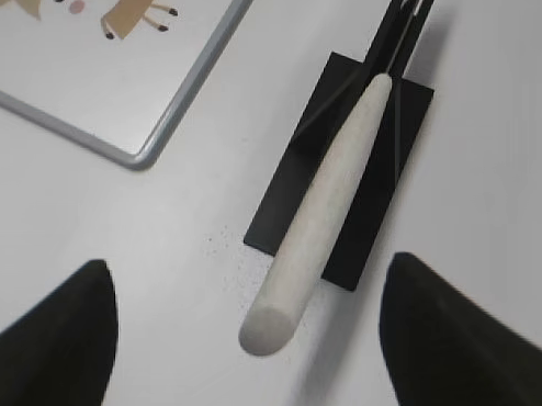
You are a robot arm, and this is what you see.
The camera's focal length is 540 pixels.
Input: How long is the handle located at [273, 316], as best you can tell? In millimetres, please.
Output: I'd say 131 millimeters.
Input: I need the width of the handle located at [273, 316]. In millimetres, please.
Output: Somewhere near 18 millimeters.
